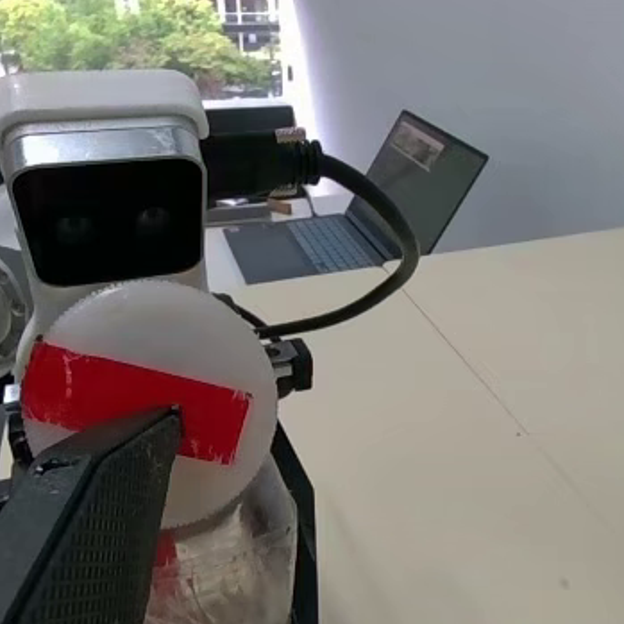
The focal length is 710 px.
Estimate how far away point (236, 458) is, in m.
0.131
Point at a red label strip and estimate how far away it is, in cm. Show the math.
Position in the image: (74, 392)
Endpoints: (24, 378), (241, 431)
Apparent span = √((241 - 24)² + (431 - 378)²) = 223 px
True span ≈ 3.9 cm
Depth = focal length · true span / apparent span = 710 · 3.9 / 223 = 12.4 cm
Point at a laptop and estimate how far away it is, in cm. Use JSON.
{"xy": [426, 168], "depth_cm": 106.8}
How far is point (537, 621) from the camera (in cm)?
37.9
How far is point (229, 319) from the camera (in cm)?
13.4
